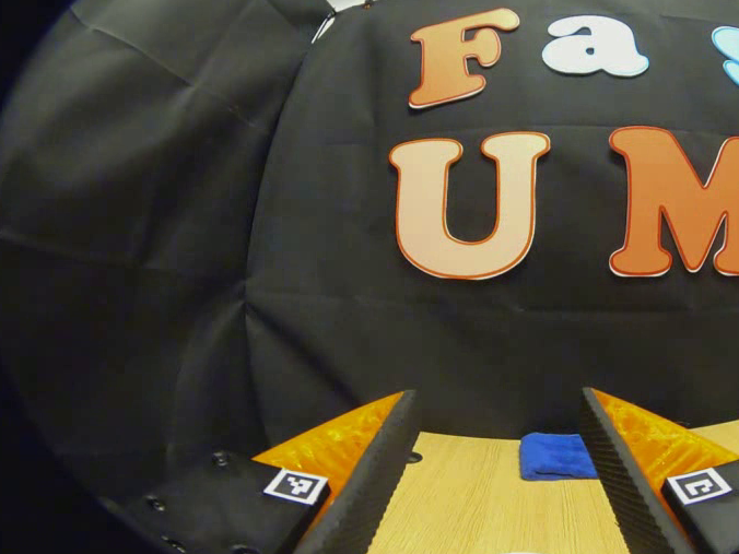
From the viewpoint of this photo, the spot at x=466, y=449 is 59.8 centimetres away.
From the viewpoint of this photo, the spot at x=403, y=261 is 68.6 centimetres away.
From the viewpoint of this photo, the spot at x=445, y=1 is 70.7 centimetres away.
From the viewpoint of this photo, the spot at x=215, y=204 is 67.8 centimetres away.
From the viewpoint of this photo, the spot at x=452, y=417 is 65.1 centimetres away.
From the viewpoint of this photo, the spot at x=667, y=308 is 43.3 centimetres away.
